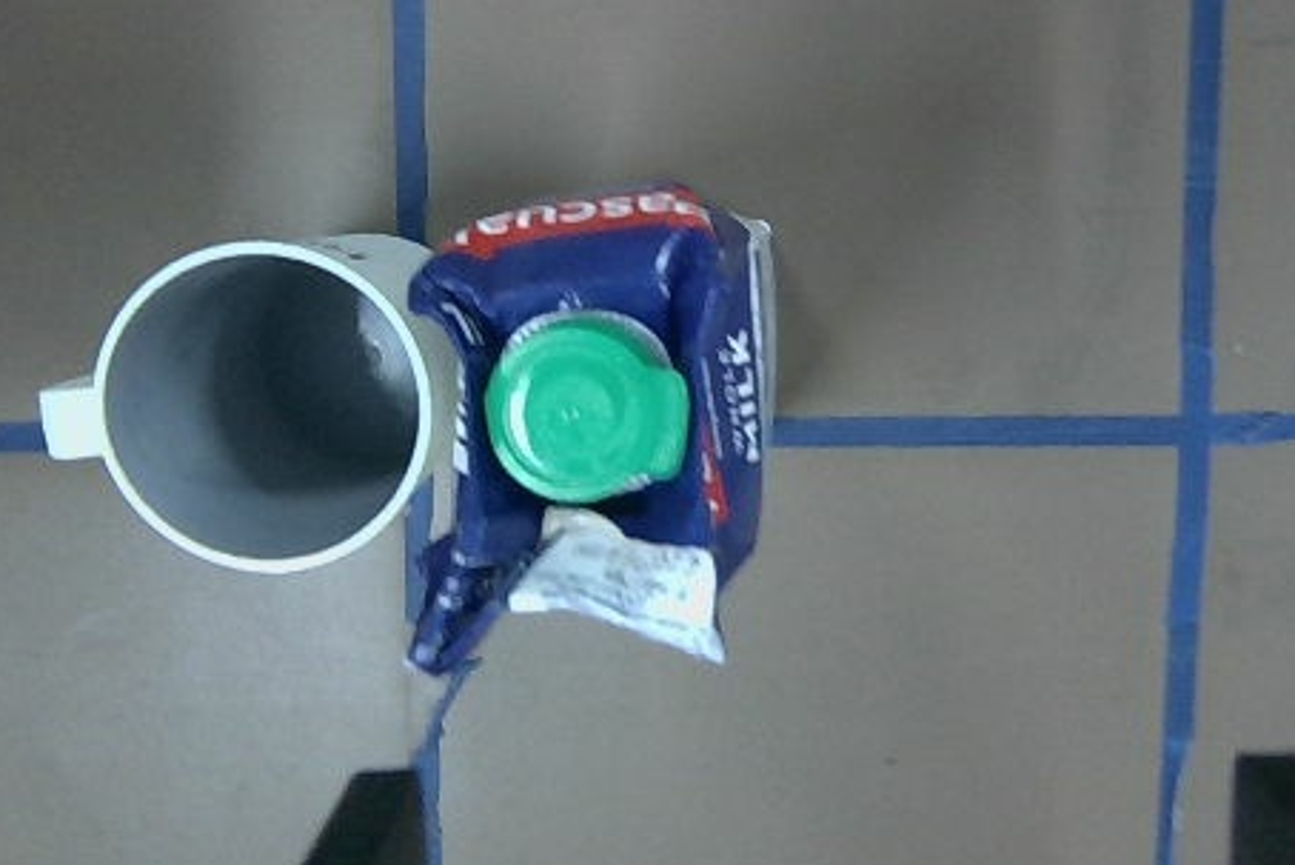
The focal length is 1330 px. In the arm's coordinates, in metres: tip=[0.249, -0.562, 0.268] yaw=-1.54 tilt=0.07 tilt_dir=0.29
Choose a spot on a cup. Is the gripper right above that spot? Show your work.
Cup: at (263, 403)
Where the gripper would land: (778, 461)
Offset right in the image ≈ -0.158 m
Offset up in the image ≈ 0.023 m
Image right, in the arm's axes = (cos(yaw), sin(yaw)) = (cos(-1.54), sin(-1.54)) = (0.031, -1.000)
Image up, in the arm's axes = (-sin(yaw), cos(yaw)) = (1.000, 0.031)
Move = offset right × image right + offset up × image up = -0.158 × (0.031, -1.000) + 0.023 × (1.000, 0.031) = (0.018, 0.159) m
New position = tip + move = (0.249, -0.562) + (0.018, 0.159) = (0.267, -0.403) m
Distance to move = √(0.018² + 0.159²) = 0.160 m
Lined up (within 0.02 m)? 0.160 ≥ 0.02, so no
